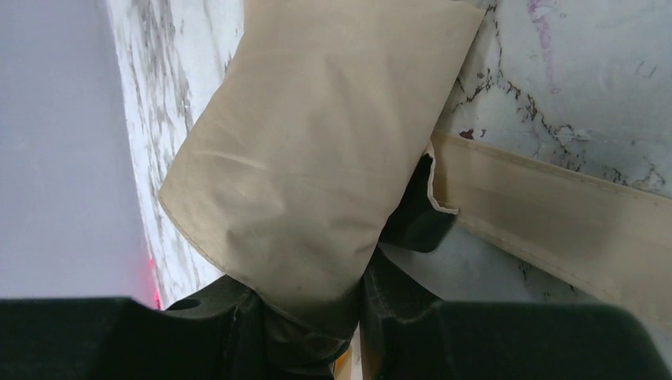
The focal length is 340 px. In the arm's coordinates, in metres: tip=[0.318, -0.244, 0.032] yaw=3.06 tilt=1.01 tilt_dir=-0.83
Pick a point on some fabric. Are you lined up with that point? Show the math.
Fabric: at (299, 153)
Where the gripper would land if it went straight down: (354, 227)
Gap right in the image ≈ 0.039 m (measured in the arm's xy plane; from this camera angle, the point appears left of the landing spot)
Gap up in the image ≈ 0.043 m
Image right, in the arm's axes = (cos(yaw), sin(yaw)) = (cos(3.06), sin(3.06)) = (-0.997, 0.082)
Image up, in the arm's axes = (-sin(yaw), cos(yaw)) = (-0.082, -0.997)
Move = gap right × image right + gap up × image up = 0.039 × (-0.997, 0.082) + 0.043 × (-0.082, -0.997) = (-0.042, -0.040) m
New position = tip + move = (0.318, -0.244) + (-0.042, -0.040) = (0.276, -0.284) m
Length of the move = √((-0.042)² + (-0.040)²) = 0.058 m
Lined up (within 0.02 m)? 0.058 ≥ 0.02, so no
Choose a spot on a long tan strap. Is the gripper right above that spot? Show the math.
Long tan strap: at (584, 226)
Where the gripper would land if it went straight down: (354, 227)
Gap right in the image ≈ 0.088 m
Gap up in the image ≈ 0.024 m
Image right, in the arm's axes = (cos(yaw), sin(yaw)) = (cos(3.06), sin(3.06)) = (-0.997, 0.082)
Image up, in the arm's axes = (-sin(yaw), cos(yaw)) = (-0.082, -0.997)
Move = gap right × image right + gap up × image up = 0.088 × (-0.997, 0.082) + 0.024 × (-0.082, -0.997) = (-0.090, -0.017) m
New position = tip + move = (0.318, -0.244) + (-0.090, -0.017) = (0.228, -0.261) m
Length of the move = √((-0.090)² + (-0.017)²) = 0.092 m
Lined up (within 0.02 m)? 0.092 ≥ 0.02, so no
